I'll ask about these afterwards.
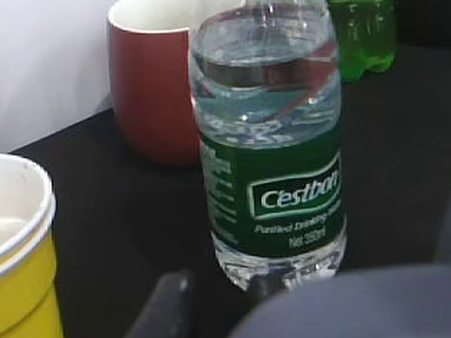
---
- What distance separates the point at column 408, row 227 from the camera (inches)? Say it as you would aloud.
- Thirteen inches
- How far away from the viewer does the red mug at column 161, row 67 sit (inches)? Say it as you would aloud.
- Fourteen inches
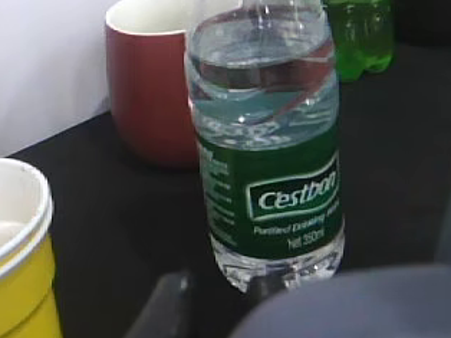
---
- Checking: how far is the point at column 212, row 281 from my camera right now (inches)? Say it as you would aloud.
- Twelve inches
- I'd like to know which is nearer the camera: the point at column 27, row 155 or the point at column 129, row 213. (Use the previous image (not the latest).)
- The point at column 129, row 213
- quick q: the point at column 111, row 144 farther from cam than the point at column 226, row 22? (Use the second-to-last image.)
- Yep
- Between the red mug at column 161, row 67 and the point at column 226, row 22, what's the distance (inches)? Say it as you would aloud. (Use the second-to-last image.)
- Five inches
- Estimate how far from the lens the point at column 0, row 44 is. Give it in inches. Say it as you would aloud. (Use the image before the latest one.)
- Sixteen inches
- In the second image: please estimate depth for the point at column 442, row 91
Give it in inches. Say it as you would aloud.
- Seventeen inches
